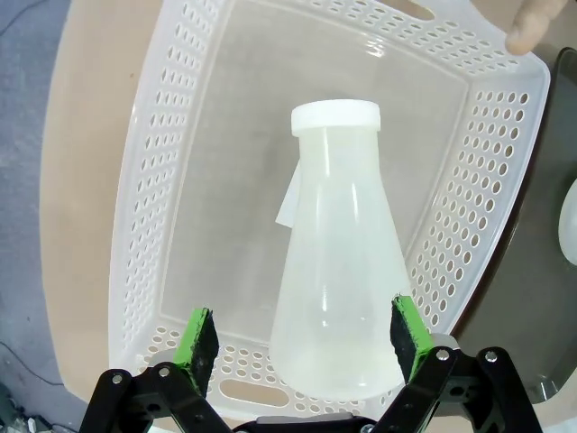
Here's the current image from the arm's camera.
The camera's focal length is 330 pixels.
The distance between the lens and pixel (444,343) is 102 millimeters.
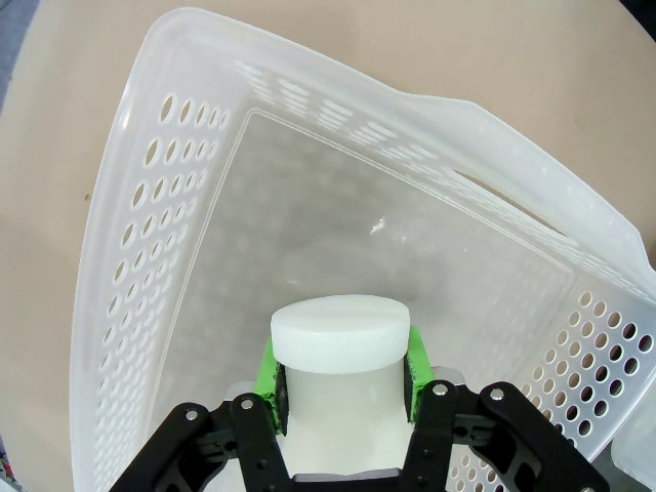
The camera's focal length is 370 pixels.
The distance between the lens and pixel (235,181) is 147 millimeters.
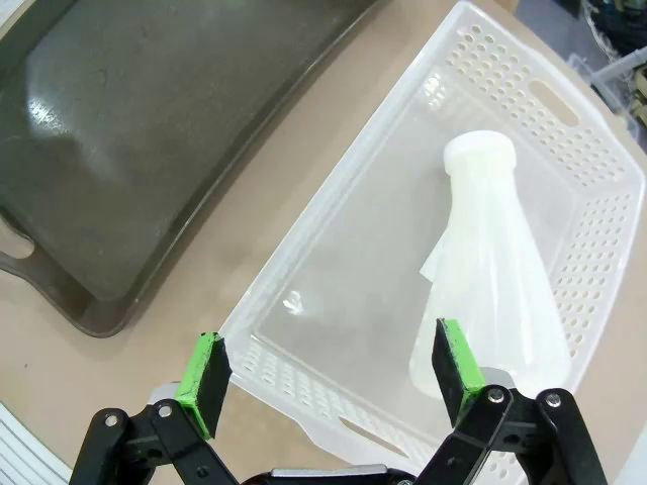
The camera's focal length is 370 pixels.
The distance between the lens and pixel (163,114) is 243 millimeters.
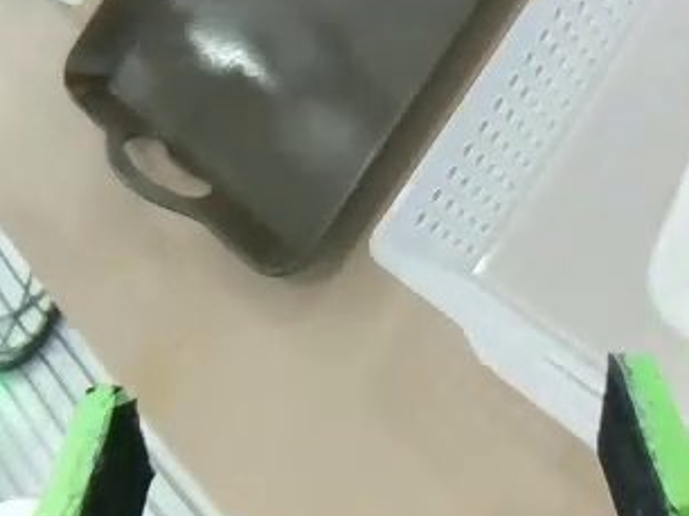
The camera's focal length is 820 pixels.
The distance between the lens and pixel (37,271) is 576 millimeters.
